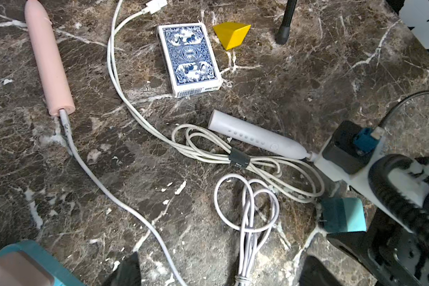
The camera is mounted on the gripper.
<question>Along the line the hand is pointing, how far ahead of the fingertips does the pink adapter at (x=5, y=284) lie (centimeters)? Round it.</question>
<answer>Approximately 4 centimetres</answer>
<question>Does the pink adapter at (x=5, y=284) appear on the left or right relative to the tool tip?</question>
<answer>Left</answer>
